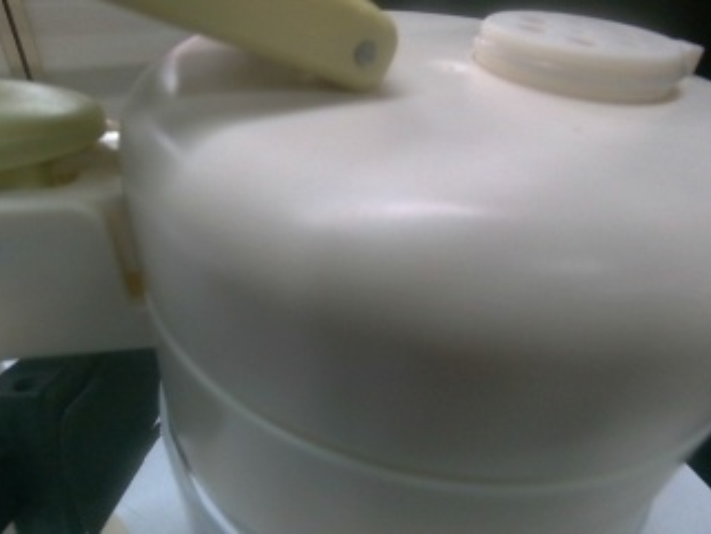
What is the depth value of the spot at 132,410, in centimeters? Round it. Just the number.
7
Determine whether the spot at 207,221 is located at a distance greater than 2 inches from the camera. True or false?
False
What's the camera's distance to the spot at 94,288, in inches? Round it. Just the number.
2
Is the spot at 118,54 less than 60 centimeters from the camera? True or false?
False
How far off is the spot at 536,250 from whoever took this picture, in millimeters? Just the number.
34
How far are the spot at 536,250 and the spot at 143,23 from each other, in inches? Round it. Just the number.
56
